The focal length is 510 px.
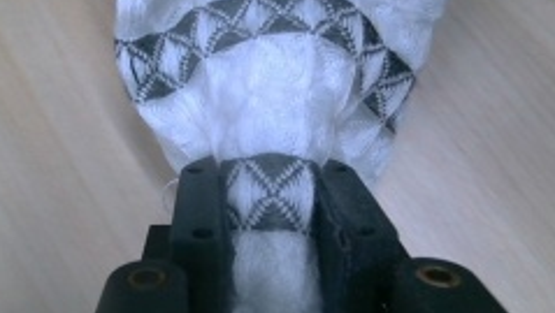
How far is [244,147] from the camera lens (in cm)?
8.5

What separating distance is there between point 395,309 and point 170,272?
0.100 ft

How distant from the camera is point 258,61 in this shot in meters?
0.09

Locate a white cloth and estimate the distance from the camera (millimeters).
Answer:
(275,66), 91 millimeters

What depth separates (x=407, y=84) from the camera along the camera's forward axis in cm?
11.1

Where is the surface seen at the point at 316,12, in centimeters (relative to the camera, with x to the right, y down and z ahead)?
(0.7, -2.6, 9.5)

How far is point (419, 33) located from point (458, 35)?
1.28 inches

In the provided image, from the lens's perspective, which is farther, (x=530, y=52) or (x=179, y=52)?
(x=530, y=52)

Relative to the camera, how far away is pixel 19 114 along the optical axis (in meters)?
0.12

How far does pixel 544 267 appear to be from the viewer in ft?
0.41

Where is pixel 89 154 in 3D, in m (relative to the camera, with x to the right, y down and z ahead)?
(-0.047, -0.001, 0.123)

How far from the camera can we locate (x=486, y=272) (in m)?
0.12

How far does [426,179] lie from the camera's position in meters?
0.13

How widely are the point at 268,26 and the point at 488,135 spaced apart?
2.63 inches

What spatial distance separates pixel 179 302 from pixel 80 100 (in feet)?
0.26

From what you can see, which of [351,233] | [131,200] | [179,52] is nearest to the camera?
[351,233]

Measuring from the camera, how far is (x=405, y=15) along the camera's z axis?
106 mm

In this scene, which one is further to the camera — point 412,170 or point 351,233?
point 412,170
